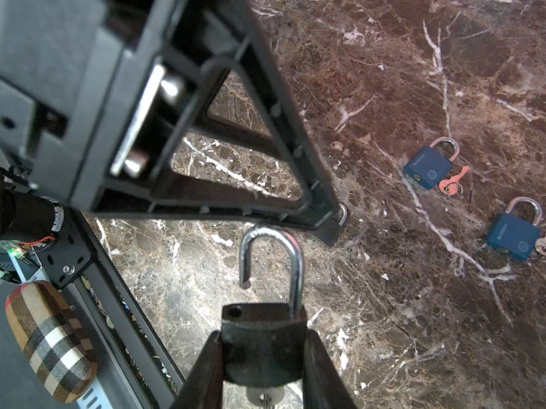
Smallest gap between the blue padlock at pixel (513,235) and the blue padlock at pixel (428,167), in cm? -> 6.2
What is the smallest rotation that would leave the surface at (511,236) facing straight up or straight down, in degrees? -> 2
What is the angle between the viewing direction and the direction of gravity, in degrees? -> 15
